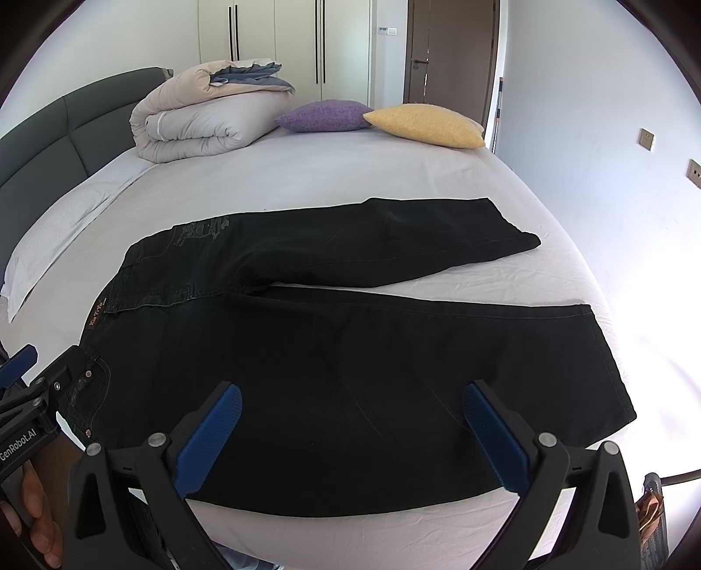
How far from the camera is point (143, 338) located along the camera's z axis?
0.933 feet

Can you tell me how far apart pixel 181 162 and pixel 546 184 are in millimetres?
2143

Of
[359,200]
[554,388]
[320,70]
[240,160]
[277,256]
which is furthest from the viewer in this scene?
[320,70]

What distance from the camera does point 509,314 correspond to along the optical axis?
1.030ft

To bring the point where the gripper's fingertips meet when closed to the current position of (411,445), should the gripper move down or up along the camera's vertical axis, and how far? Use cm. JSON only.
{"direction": "down", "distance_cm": 9.0}

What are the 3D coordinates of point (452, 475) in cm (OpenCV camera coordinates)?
(8.9, 15.0, 19.1)

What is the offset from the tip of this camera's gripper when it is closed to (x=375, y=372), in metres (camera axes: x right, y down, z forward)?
(0.024, 0.033, 0.138)

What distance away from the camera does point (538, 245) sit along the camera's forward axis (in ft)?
1.38

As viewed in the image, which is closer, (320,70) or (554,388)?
(554,388)

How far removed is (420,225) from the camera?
1.423ft

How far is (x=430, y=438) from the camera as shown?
21.8 centimetres

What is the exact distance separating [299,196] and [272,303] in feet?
1.03

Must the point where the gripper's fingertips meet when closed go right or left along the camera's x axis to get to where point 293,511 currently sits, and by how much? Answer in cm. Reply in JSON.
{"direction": "left", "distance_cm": 4.8}

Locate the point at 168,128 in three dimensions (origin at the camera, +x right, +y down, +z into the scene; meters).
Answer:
(-0.767, -0.731, 0.774)

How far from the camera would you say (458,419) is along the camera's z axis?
0.750 ft

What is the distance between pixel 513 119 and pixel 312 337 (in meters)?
2.57

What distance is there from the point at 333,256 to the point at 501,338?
243mm

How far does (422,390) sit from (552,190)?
188.8 centimetres

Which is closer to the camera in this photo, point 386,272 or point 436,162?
point 386,272

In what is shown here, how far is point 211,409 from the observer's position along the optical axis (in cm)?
8.4

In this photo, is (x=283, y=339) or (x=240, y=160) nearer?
(x=283, y=339)

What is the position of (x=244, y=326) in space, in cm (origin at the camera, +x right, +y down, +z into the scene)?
(-12.4, 2.8, 30.2)

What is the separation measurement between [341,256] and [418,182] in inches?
13.97

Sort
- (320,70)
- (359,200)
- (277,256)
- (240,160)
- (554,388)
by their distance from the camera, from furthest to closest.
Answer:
1. (320,70)
2. (240,160)
3. (359,200)
4. (277,256)
5. (554,388)

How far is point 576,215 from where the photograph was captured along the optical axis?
114.7cm

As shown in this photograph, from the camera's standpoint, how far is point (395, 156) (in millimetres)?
726

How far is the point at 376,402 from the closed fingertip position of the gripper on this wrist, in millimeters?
131
